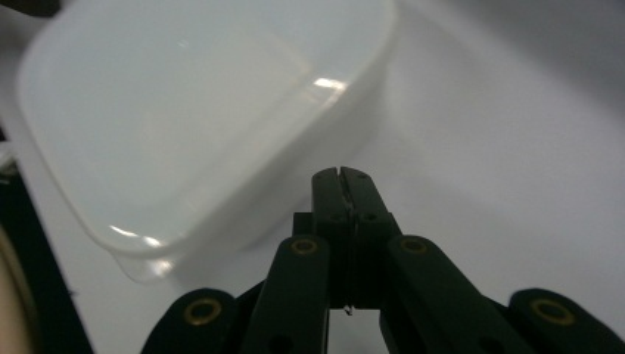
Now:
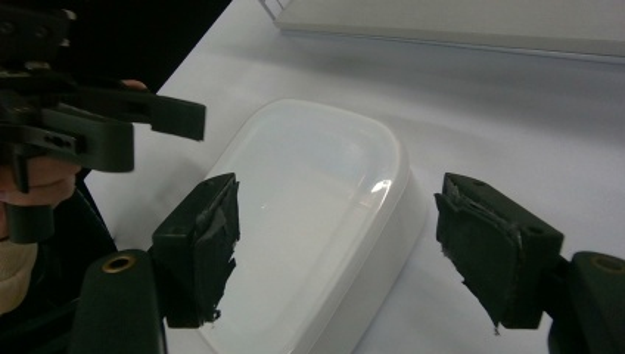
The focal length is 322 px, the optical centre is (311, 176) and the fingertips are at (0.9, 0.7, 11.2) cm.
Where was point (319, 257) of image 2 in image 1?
[241, 135]
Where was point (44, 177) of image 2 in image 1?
out of view
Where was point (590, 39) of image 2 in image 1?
out of view
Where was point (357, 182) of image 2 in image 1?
[314, 57]
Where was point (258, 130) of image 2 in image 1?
out of view
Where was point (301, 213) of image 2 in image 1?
[230, 72]
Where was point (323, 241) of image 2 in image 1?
[250, 117]
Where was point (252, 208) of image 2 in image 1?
[165, 42]
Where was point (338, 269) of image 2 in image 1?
[261, 158]
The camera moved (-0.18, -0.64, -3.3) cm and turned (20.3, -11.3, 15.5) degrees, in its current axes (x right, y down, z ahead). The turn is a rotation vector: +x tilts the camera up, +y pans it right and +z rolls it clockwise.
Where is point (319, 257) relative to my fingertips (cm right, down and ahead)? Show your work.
Match in image 1: (241, 135)
Lens distortion: small
Corrected for the turn = (241, 135) rotated by (-20.3, 11.3, -15.5) degrees = (312, 261)
Parallax in x = 312 − 319 = -7 px, too small to triangulate
Depth by eye ≈ 13.1 cm
Right of the camera = (x − centre x) × depth ÷ focal length = (319 − 311) × 13.1 ÷ 322 = 0.3 cm
Down from the camera = (y − centre y) × depth ÷ focal length = (257 − 176) × 13.1 ÷ 322 = 3.3 cm
Offset = (right, down, depth) − fingertips = (0.3, 3.3, 13.1) − (0.9, 0.7, 11.2) = (-0.6, 2.6, 1.9) cm
Would closing now pinch that exact spot? no
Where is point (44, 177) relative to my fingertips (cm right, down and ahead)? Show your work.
Match in image 1: out of view, so can't triangulate
Depth by eye ≈ 19.1 cm
Right of the camera ≈ -16.0 cm
Down from the camera ≈ 0.1 cm
Offset = (right, down, depth) − fingertips = (-16.0, 0.1, 19.1) − (0.9, 0.7, 11.2) = (-16.9, -0.6, 7.9) cm
Would closing now pinch that exact spot? no
